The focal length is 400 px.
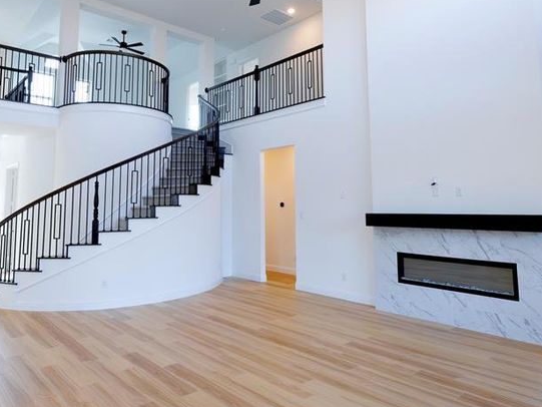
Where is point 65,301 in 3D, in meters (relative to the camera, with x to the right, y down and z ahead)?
(-2.85, 1.33, 5.60)

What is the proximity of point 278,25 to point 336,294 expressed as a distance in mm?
6420

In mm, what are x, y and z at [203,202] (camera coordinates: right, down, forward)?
(-1146, -33, 6757)

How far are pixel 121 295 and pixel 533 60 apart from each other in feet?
19.5

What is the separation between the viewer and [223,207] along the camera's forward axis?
8.02 m

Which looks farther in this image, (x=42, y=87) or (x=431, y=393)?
(x=42, y=87)

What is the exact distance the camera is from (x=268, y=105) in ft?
26.7

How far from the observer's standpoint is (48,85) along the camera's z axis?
10631 mm

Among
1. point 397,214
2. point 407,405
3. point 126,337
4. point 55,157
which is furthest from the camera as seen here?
point 55,157

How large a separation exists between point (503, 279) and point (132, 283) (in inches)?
189

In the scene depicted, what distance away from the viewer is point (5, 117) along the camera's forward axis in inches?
257

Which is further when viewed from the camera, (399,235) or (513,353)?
(399,235)

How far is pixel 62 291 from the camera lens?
560cm

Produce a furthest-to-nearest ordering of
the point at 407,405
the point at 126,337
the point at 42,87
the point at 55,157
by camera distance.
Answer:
the point at 42,87 > the point at 55,157 > the point at 126,337 > the point at 407,405

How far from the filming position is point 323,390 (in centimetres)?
323

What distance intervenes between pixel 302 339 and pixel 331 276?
2139 millimetres

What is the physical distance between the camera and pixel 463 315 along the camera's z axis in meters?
4.87

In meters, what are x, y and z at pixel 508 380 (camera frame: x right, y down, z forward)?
(1.93, 1.42, 3.43)

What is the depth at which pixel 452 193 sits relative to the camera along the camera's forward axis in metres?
4.95

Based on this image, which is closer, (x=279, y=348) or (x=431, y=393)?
(x=431, y=393)

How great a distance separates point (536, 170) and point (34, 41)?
1150 centimetres

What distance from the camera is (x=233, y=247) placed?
8244 millimetres

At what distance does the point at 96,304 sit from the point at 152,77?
4813 mm
